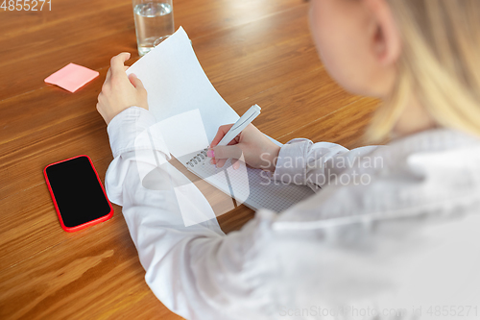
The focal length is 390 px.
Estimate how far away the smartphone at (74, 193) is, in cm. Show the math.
Edge pixels: (66, 159), (89, 226)
Actual span across the line of sight: about 11.5 cm
Apparent span = sqrt((89 - 66)^2 + (226 - 159)^2) = 71 px
Distance from the camera = focal length * actual span / apparent span = 390 * 11.5 / 71 = 63.2 cm
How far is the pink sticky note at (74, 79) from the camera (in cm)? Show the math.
Edge pixels: (44, 81), (98, 72)
Actual span across the line of sight: about 12.4 cm
Apparent span = sqrt((98 - 44)^2 + (81 - 72)^2) = 55 px
Distance from the camera = focal length * actual span / apparent span = 390 * 12.4 / 55 = 87.9 cm
